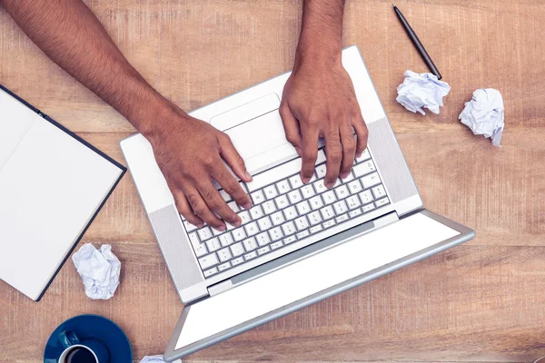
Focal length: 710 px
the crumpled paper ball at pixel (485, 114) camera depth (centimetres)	104
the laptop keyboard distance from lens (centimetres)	100
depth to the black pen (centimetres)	106
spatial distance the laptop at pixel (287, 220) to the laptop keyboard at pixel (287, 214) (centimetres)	1
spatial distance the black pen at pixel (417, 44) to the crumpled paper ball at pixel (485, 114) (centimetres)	15
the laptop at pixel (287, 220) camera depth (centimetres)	100
